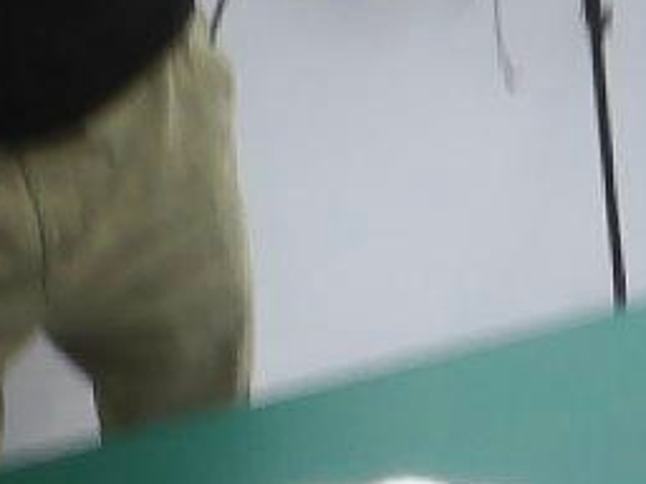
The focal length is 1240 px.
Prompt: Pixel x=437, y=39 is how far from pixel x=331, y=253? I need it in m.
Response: 0.57 meters

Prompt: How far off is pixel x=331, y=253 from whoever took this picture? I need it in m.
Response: 1.84 meters

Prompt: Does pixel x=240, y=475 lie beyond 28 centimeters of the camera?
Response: Yes

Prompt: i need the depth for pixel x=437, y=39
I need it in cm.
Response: 222 centimeters

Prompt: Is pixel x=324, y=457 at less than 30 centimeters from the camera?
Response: No

